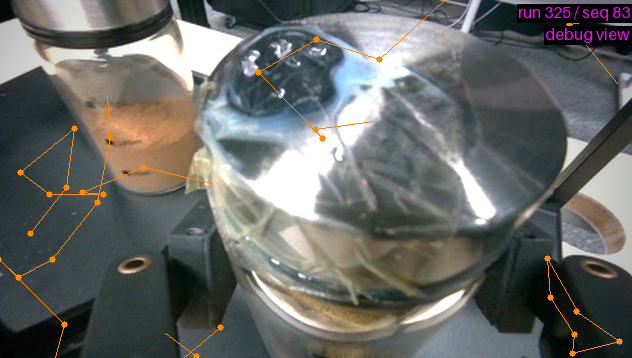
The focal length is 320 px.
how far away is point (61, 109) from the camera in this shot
24.2 cm
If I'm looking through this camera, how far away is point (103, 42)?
12.7 cm
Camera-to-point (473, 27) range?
178.1 cm
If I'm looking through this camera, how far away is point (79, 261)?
16.1 cm
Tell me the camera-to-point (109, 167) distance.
17.3 cm
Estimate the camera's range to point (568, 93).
145.8 cm
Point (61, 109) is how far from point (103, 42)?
15.7 cm
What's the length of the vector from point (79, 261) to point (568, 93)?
186.9 cm
